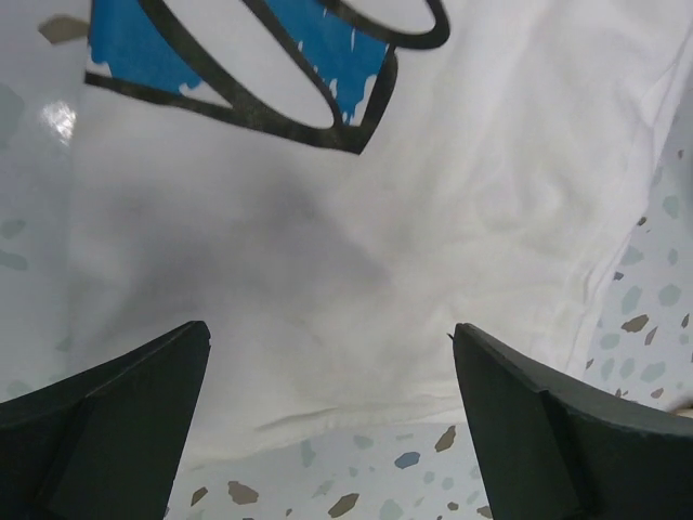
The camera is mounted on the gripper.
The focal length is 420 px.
Tell me how far into the scene pixel (371, 375) sits, measured from the camera. I need it in millimeters. -> 217 millimetres
Between pixel (227, 113) and pixel (502, 436), which is nearer the lens? -> Pixel (502, 436)
How far away from the viewer does pixel (598, 395) sit? I need it in millimeters. -> 86 millimetres
